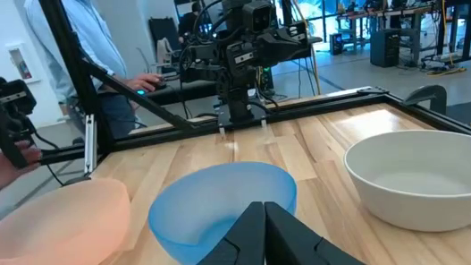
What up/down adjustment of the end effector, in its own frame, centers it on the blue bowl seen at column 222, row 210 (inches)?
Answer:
down 5.3 inches
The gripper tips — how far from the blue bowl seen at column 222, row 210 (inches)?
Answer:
10.8 inches
